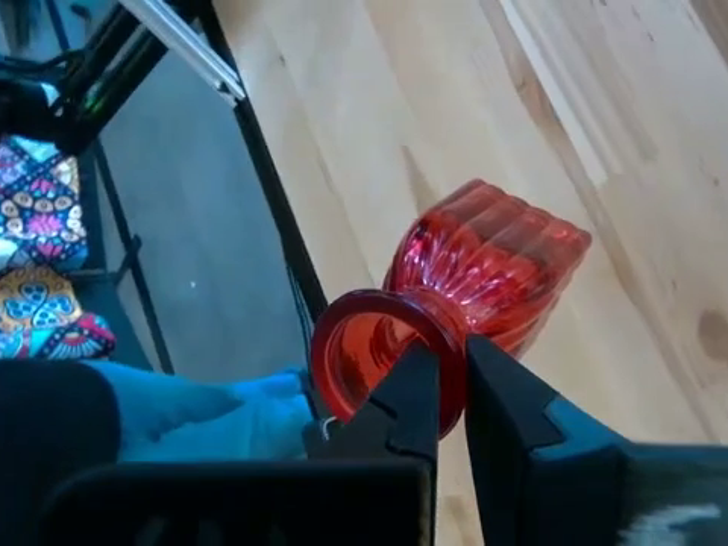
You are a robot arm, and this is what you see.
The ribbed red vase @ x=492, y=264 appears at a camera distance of 5 inches.
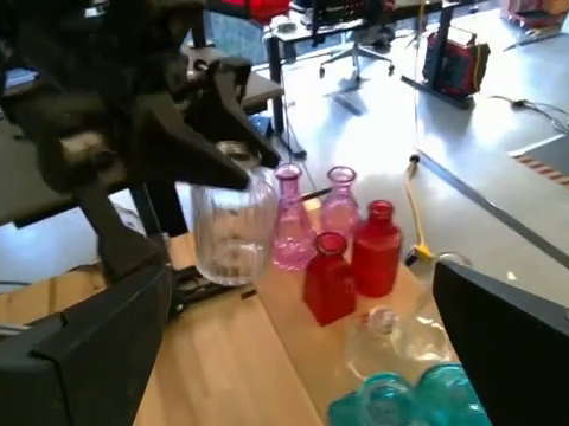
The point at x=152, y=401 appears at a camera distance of 22 inches.
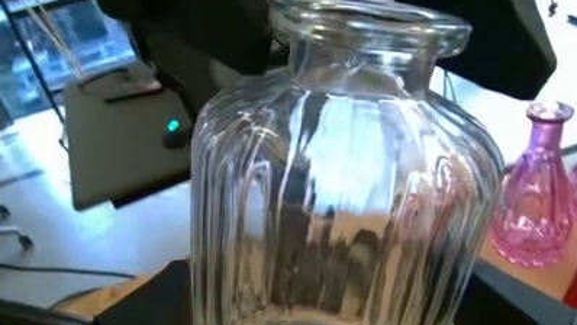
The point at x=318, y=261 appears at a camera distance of 3 inches.
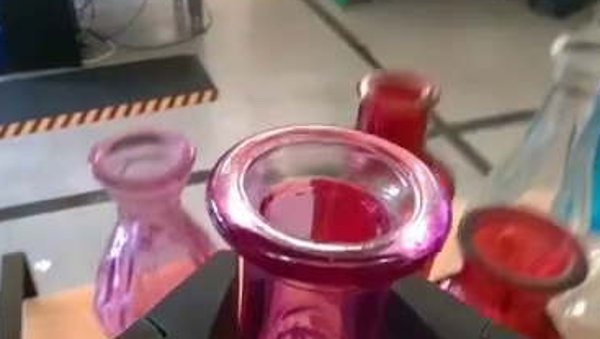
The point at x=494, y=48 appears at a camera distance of 117 inches.
